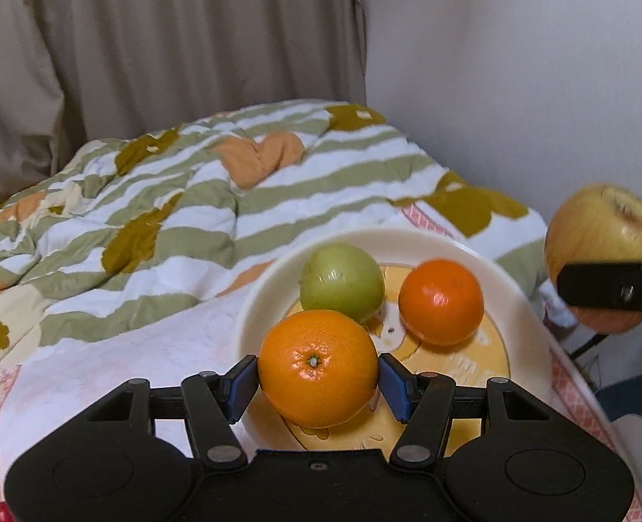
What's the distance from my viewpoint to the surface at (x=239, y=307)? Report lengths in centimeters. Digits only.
24.5
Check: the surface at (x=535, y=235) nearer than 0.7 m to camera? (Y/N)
Y
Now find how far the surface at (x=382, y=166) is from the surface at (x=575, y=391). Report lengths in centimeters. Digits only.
61.6
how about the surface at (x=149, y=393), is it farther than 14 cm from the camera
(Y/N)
N
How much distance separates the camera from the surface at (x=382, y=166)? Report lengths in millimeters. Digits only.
699
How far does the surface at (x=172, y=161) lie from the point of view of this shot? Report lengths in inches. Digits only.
31.0
